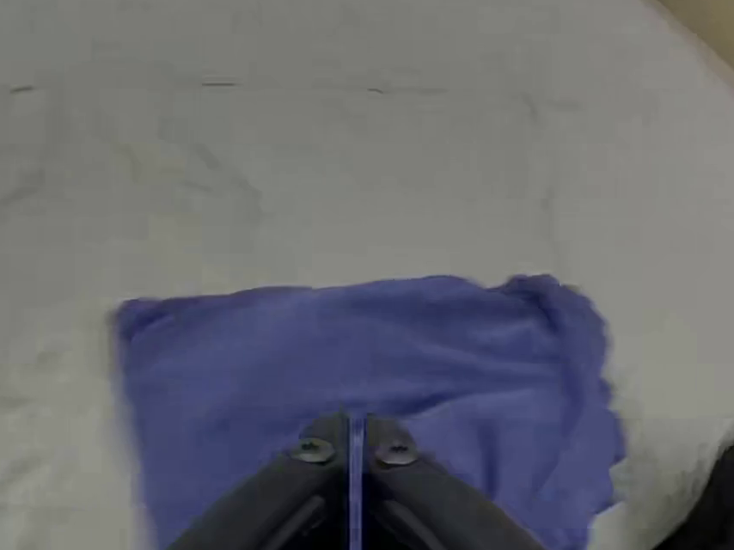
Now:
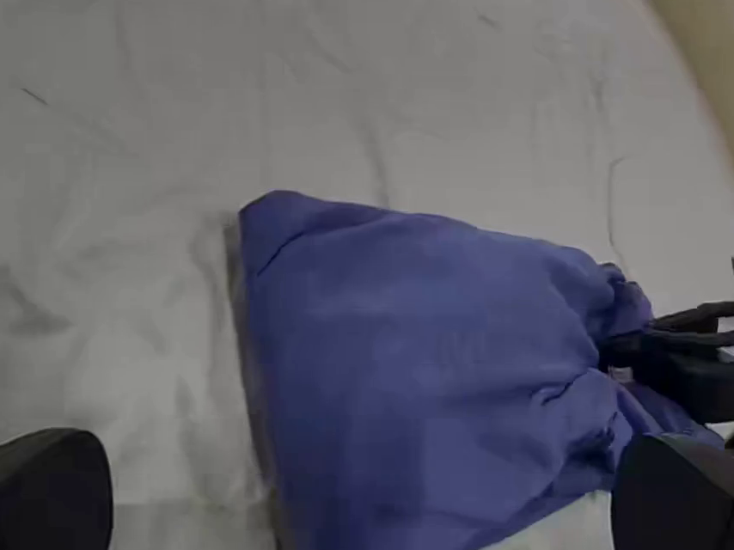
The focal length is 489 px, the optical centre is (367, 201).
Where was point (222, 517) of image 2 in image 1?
[121, 519]
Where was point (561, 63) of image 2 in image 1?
[481, 94]
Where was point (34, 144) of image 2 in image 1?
[1, 302]
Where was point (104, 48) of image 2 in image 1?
[37, 232]
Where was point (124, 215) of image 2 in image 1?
[55, 334]
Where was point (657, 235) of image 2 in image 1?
[632, 222]
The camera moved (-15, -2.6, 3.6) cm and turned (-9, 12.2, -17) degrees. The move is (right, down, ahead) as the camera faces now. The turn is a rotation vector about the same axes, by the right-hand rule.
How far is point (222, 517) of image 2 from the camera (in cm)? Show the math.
Match in image 1: (121, 519)
Lens distortion: too large to triangulate
Estimated depth ≈ 14.1 cm
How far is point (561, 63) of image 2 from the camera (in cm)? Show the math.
Match in image 1: (481, 94)
Lens distortion: too large to triangulate
Estimated depth ≈ 48.4 cm
